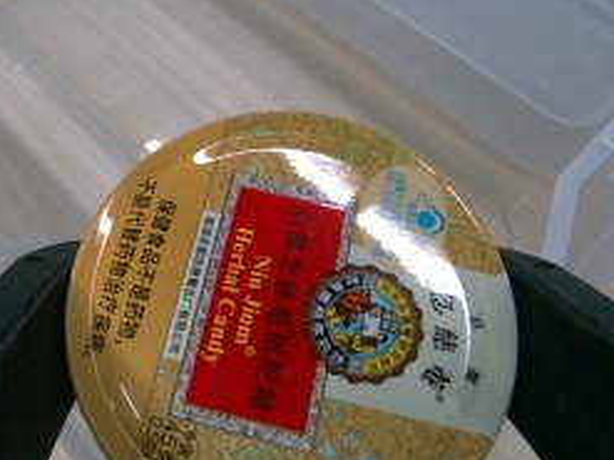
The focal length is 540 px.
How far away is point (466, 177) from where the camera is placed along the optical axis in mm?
261

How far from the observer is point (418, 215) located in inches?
3.09

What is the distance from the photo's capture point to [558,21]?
31.4cm

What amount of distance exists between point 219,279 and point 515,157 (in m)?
0.230

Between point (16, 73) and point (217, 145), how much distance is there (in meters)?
0.232

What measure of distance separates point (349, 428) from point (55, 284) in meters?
0.045

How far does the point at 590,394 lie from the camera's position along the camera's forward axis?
73 millimetres

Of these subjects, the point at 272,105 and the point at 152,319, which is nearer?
the point at 152,319

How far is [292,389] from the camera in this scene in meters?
0.067

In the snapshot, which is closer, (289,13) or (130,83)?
(130,83)

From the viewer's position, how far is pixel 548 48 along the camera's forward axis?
30.4cm

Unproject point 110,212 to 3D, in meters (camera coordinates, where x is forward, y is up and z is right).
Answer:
(0.072, 0.002, -0.027)

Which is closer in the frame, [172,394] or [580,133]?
[172,394]

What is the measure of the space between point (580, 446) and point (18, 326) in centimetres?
7.3

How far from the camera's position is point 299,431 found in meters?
0.066

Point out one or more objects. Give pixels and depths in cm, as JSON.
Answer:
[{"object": "round candy tin", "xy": [292, 319], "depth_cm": 7.0}]

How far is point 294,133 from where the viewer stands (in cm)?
7.9

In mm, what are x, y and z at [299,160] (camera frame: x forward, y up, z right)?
(78, 10, -1)
